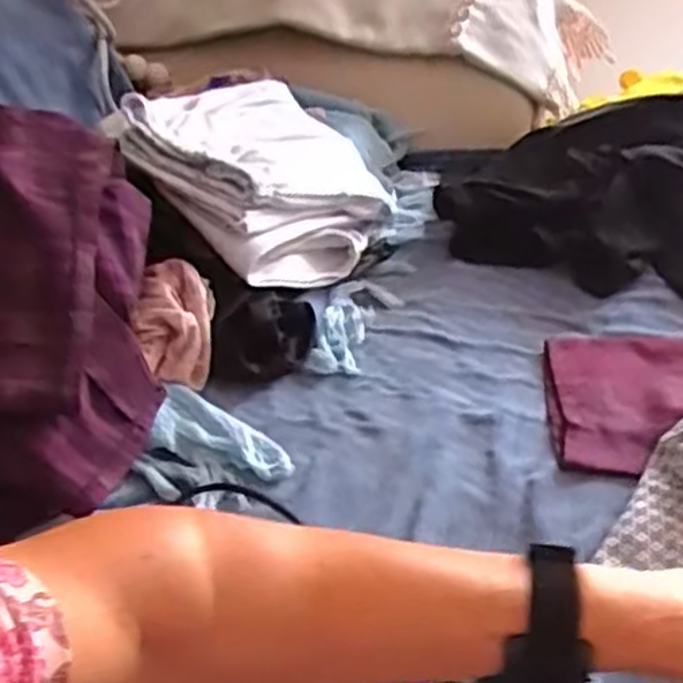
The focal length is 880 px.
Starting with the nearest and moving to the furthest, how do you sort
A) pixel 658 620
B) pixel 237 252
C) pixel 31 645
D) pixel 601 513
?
pixel 31 645 < pixel 658 620 < pixel 601 513 < pixel 237 252

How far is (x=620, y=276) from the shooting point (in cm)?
80.6

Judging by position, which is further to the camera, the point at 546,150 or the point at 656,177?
the point at 546,150

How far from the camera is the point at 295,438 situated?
0.676 m

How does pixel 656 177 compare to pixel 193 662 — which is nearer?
pixel 193 662

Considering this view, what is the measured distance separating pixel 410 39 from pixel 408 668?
0.828 m

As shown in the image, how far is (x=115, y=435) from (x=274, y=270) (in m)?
0.228

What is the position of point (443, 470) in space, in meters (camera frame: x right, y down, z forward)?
(0.074, 0.093, 0.625)

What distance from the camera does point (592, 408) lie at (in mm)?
671

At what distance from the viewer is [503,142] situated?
104.9 centimetres

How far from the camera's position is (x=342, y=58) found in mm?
1039

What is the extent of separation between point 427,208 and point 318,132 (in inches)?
5.23

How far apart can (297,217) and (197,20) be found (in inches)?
15.40

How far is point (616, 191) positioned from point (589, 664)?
58.6 centimetres

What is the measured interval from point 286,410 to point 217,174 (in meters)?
0.209

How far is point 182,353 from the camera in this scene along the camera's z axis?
2.347 feet

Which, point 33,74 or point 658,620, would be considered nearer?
point 658,620

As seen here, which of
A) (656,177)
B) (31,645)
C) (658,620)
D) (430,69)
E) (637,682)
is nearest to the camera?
(31,645)

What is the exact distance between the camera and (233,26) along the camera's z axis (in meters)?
1.054

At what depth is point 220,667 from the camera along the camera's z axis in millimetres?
337

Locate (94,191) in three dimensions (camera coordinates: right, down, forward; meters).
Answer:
(-0.168, -0.099, 0.648)

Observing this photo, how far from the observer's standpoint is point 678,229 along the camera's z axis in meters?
0.806

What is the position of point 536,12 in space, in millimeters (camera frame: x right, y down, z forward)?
(226, -369, 1061)
